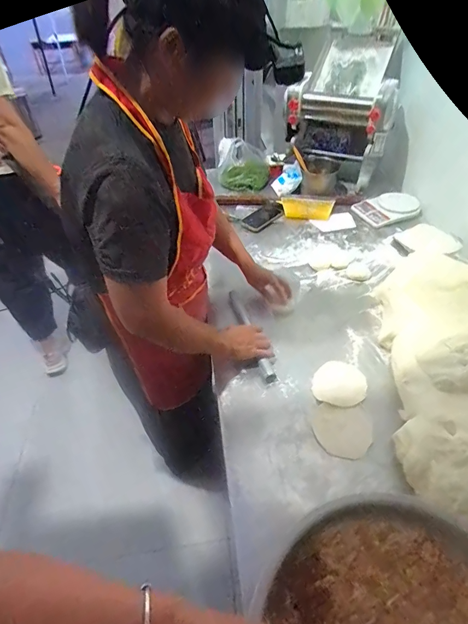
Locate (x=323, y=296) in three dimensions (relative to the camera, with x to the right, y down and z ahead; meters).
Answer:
(0.250, -0.042, 1.025)

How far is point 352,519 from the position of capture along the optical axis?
54.2 cm

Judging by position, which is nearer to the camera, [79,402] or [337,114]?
[337,114]

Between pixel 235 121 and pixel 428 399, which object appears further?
pixel 235 121

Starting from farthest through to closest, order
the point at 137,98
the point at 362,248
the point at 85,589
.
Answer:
the point at 362,248
the point at 137,98
the point at 85,589

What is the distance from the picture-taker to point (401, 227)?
119.8 cm

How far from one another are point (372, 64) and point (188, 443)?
57.51 inches

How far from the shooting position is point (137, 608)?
352mm

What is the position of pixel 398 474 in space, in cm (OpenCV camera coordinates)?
(30.5, 30.0, 67.7)

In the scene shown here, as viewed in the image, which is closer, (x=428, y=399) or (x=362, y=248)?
(x=428, y=399)

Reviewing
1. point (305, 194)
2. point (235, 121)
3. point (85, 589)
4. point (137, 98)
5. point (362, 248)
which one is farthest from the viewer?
point (235, 121)

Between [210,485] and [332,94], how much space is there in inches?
56.09

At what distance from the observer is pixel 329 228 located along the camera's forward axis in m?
1.226

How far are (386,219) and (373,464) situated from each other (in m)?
0.851

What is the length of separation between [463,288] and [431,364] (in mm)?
264

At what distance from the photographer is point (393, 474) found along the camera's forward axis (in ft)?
2.224

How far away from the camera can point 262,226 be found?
49.25 inches

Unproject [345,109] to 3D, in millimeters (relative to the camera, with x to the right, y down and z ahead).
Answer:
(379, -691, 1245)

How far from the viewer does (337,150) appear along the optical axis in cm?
133.6

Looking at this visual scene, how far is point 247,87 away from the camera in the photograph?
143.5 centimetres

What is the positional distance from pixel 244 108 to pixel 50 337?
55.36 inches

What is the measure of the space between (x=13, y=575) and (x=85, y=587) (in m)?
0.064

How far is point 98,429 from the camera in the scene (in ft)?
5.702
